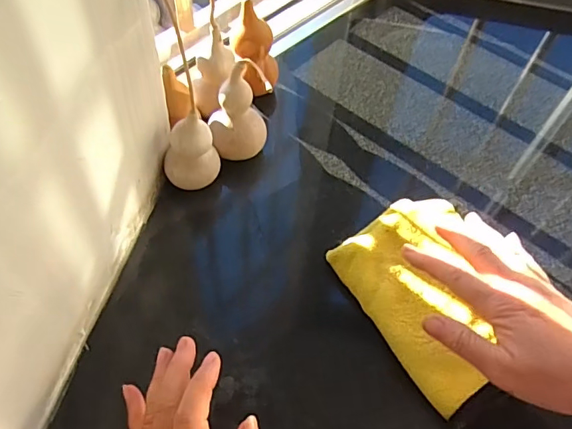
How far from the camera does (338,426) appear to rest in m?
0.36

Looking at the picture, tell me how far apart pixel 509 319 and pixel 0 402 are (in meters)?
0.33

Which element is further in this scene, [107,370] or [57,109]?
[107,370]

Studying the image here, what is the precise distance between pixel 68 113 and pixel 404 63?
450 mm

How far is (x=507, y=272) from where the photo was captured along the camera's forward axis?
35.8cm

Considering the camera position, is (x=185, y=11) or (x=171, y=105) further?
(x=185, y=11)

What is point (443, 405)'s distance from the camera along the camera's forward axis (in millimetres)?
365

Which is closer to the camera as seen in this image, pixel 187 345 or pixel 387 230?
pixel 187 345

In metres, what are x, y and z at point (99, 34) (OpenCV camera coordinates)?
(-0.119, -0.114, 0.304)

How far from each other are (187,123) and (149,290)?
0.488 feet

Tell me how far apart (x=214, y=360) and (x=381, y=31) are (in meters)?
0.51

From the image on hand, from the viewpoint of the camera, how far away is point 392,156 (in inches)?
20.61

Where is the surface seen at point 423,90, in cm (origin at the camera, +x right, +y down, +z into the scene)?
(16.6, -15.0, 58.9)

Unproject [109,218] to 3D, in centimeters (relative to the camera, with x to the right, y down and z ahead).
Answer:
(-14.2, 0.3, 38.5)

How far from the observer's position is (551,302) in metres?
0.34

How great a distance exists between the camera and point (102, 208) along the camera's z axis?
36.9 centimetres

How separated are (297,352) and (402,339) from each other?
86mm

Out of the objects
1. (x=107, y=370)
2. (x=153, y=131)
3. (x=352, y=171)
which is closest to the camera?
(x=107, y=370)

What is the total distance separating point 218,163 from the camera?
474mm

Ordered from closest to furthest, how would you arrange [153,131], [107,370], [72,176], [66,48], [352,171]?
[66,48], [72,176], [107,370], [153,131], [352,171]

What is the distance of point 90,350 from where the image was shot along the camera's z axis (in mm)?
383

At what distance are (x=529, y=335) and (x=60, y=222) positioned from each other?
31.5 centimetres

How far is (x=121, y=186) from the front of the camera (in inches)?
15.60
